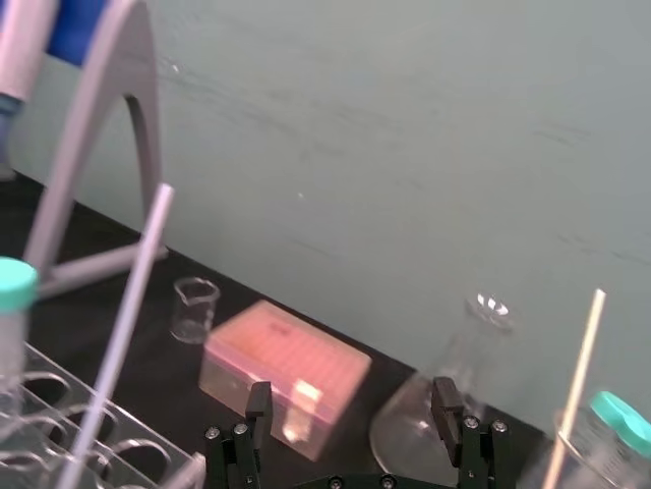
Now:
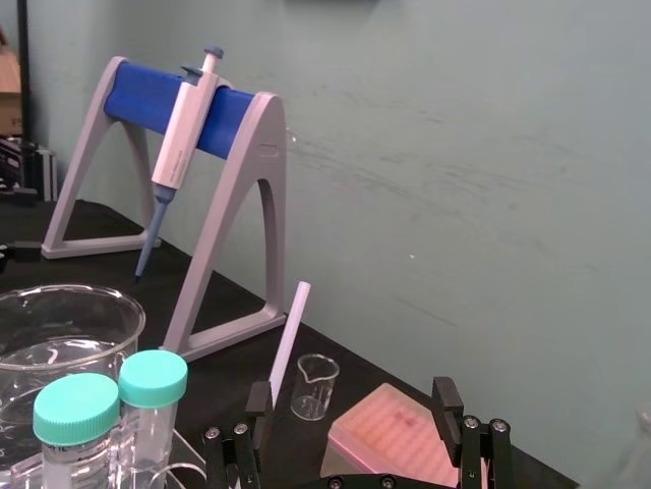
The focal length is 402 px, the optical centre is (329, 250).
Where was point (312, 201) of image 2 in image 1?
[197, 137]
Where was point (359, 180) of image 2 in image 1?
[246, 116]
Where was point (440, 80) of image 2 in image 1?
[326, 15]
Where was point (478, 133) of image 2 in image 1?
[361, 72]
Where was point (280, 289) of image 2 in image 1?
hidden
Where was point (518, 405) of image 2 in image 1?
[393, 328]
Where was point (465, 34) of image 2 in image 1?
out of view
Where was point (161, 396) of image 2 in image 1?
[1, 299]
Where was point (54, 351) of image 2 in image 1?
out of view
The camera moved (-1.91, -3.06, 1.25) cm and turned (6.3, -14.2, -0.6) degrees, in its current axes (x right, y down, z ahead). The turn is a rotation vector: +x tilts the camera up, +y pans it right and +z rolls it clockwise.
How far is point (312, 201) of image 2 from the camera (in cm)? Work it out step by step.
Match in image 1: (197, 137)
Lens distortion: small
Corrected for the turn = (197, 137) rotated by (-6.3, 14.2, 0.6) degrees = (304, 187)
Parallax in y = 187 - 201 = -14 px
Pixels from centre = 187 - 250 = -63 px
Depth = (focal length × move down - pixels from centre × move ahead) / parallax = (402 × (-3.06) - (-63) × 1.25) / (-14) = (-1230.12 - (-78.75)) / (-14) = -1151.37 / (-14) = 82.2 cm
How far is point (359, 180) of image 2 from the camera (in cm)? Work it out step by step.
Match in image 1: (246, 116)
Lens distortion: small
Corrected for the turn = (246, 116) rotated by (-6.3, 14.2, 0.6) degrees = (349, 165)
Parallax in y = 165 - 180 = -15 px
Pixels from centre = 165 - 250 = -85 px
Depth = (focal length × move down - pixels from centre × move ahead) / parallax = (402 × (-3.06) - (-85) × 1.25) / (-15) = (-1230.12 - (-106.25)) / (-15) = -1123.87 / (-15) = 74.9 cm
